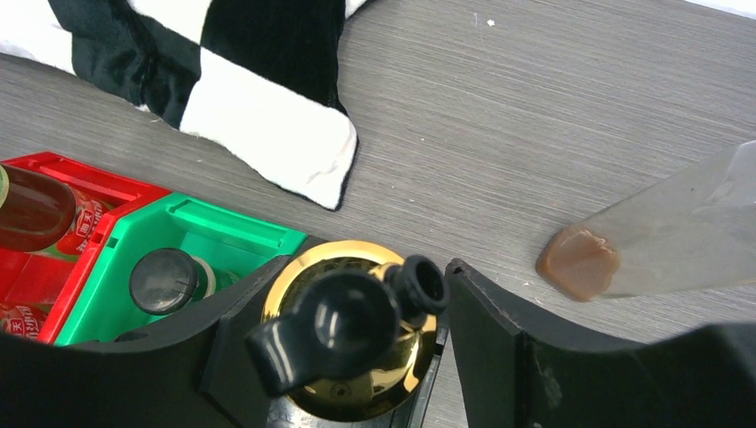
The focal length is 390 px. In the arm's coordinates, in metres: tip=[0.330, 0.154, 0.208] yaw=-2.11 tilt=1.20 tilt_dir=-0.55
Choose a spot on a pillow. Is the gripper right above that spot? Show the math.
Pillow: at (224, 64)
Going straight down, the gripper lands at: (363, 311)
Offset right in the image ~ -0.101 m
Offset up in the image ~ 0.161 m
Image right, in the arm's axes = (cos(yaw), sin(yaw)) = (cos(-2.11), sin(-2.11)) = (-0.513, -0.858)
Image up, in the arm's axes = (-sin(yaw), cos(yaw)) = (0.858, -0.513)
Move = offset right * image right + offset up * image up = -0.101 * (-0.513, -0.858) + 0.161 * (0.858, -0.513) = (0.190, 0.004) m
Target = tip + move = (0.330, 0.154) + (0.190, 0.004) = (0.520, 0.158) m
Distance to move = sqrt(0.190**2 + 0.004**2) = 0.190 m
Lined up (within 0.02 m)? 0.190 >= 0.02, so no
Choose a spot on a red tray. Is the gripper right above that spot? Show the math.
Red tray: at (40, 280)
Going straight down, the gripper lands at: (363, 311)
Offset right in the image ~ -0.278 m
Offset up in the image ~ 0.025 m
Image right, in the arm's axes = (cos(yaw), sin(yaw)) = (cos(-2.11), sin(-2.11)) = (-0.513, -0.858)
Image up, in the arm's axes = (-sin(yaw), cos(yaw)) = (0.858, -0.513)
Move = offset right * image right + offset up * image up = -0.278 * (-0.513, -0.858) + 0.025 * (0.858, -0.513) = (0.164, 0.226) m
Target = tip + move = (0.330, 0.154) + (0.164, 0.226) = (0.494, 0.380) m
Distance to move = sqrt(0.164**2 + 0.226**2) = 0.279 m
Lined up (within 0.02 m)? 0.279 >= 0.02, so no
